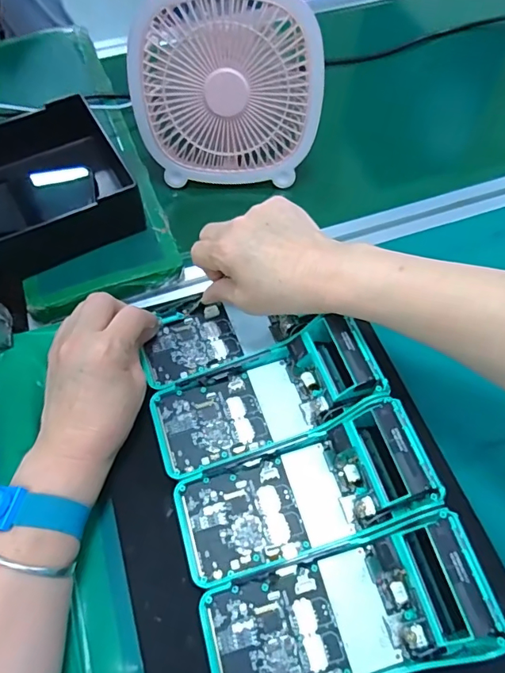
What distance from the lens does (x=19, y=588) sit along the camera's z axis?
29.5cm

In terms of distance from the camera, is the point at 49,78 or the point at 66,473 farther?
the point at 49,78

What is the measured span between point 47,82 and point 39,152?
0.506 feet

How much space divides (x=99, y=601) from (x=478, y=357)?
304 millimetres

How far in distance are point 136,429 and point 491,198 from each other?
44.9 cm

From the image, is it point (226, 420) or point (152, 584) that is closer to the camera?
point (152, 584)

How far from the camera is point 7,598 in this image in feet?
0.949

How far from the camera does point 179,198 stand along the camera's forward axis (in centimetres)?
55.3

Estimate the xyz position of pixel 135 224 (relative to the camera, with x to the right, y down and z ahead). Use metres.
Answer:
(-0.115, -0.110, 0.477)

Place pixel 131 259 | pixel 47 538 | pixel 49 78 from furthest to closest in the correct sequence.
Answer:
pixel 49 78
pixel 131 259
pixel 47 538

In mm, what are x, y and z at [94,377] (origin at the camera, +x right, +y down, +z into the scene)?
(-108, 28, 333)

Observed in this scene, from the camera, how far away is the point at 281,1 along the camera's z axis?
430 mm

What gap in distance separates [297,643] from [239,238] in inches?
10.67

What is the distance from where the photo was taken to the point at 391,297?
12.56 inches

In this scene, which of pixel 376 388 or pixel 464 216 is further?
pixel 464 216

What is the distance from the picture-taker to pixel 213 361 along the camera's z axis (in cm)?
41.3

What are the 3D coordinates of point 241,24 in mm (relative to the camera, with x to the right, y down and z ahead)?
(-10, -287, 442)

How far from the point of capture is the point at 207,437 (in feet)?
1.240

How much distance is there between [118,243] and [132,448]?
0.208 m

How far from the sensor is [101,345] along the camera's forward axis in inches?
13.15

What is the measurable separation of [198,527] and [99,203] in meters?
0.287

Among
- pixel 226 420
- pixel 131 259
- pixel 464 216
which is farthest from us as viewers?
pixel 464 216

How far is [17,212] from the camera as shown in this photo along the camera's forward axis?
54.9cm
